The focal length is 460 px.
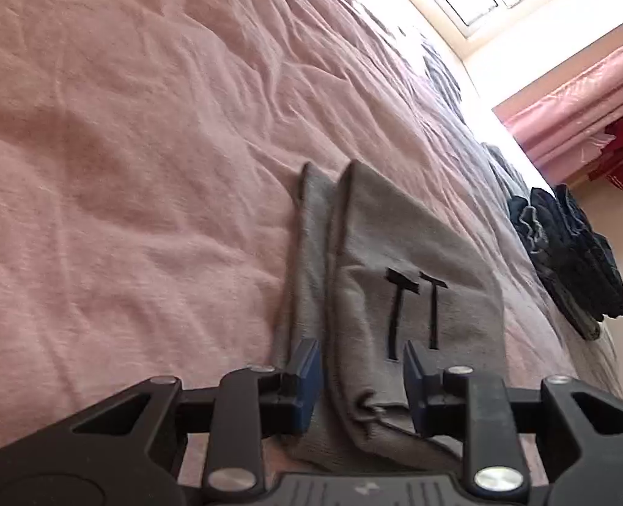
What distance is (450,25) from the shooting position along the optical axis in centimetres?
252.6

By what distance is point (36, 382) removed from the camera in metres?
0.117

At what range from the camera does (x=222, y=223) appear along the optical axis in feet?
0.839

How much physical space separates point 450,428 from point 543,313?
0.709 m

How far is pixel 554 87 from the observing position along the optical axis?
1959 millimetres

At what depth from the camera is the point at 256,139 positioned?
357mm

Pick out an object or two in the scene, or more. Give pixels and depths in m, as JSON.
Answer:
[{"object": "pink bed", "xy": [74, 145], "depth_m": 0.190}]

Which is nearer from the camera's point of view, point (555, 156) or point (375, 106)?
point (375, 106)

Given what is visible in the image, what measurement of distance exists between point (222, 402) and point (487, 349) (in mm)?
252

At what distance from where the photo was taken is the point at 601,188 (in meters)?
2.269

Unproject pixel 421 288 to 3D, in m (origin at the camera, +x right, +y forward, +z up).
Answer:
(0.073, 0.298, -0.024)

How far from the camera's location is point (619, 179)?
2042 mm

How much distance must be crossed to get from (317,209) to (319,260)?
0.046 meters

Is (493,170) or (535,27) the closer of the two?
(493,170)

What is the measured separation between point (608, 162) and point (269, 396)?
99.98 inches

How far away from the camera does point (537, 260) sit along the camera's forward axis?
846mm

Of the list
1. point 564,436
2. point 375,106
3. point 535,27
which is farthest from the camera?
point 535,27

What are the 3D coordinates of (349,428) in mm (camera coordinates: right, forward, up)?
(16, 204, -83)
